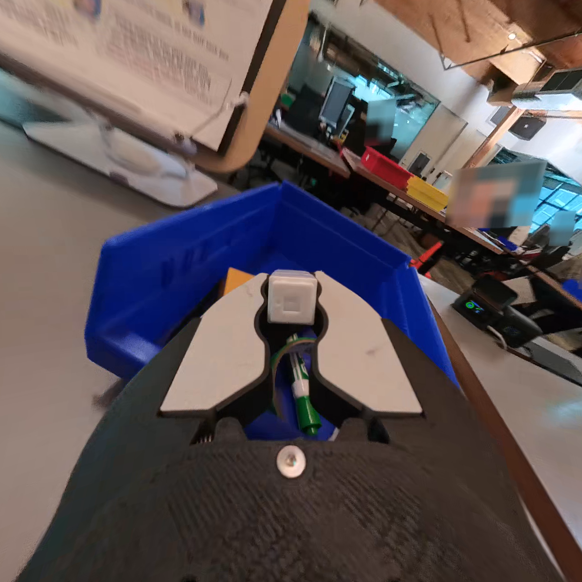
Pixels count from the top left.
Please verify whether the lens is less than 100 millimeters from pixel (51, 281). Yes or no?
no
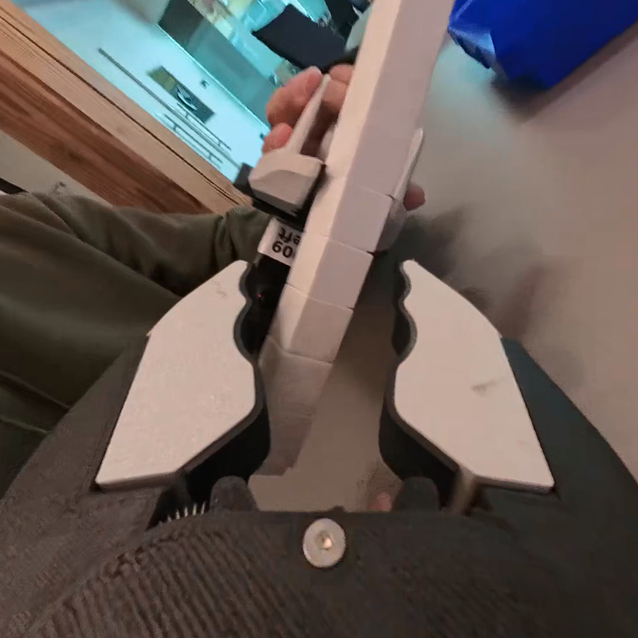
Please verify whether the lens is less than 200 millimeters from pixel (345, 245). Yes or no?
yes
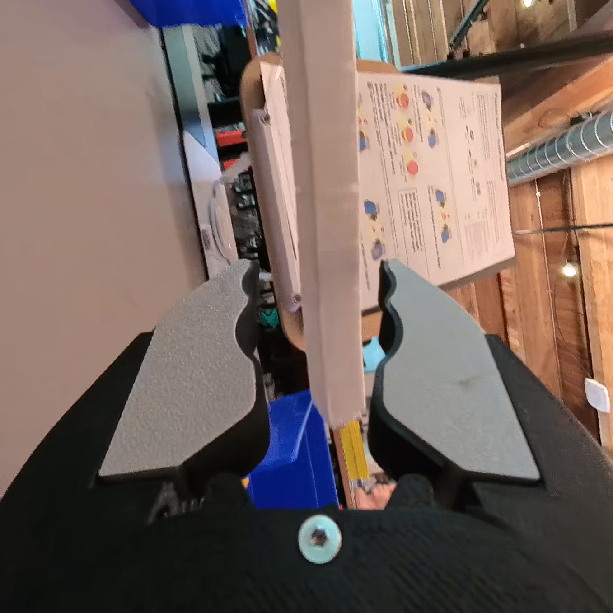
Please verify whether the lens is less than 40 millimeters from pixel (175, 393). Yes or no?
no
